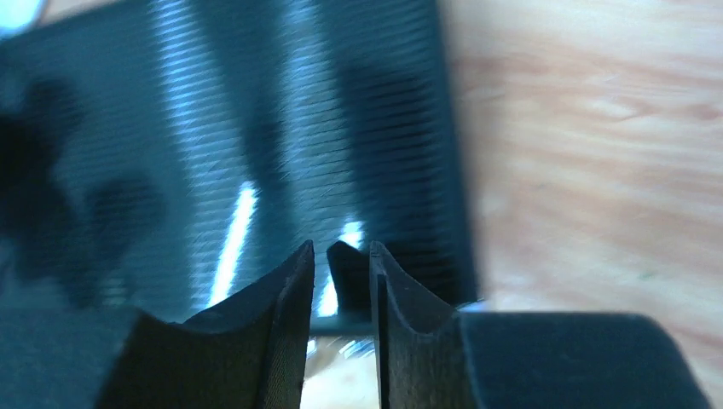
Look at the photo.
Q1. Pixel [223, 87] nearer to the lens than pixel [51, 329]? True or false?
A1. False.

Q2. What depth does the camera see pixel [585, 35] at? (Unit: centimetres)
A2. 20.4 cm.

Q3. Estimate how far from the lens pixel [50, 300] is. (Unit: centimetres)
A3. 20.1 cm.

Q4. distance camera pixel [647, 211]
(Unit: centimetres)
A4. 18.7 cm.

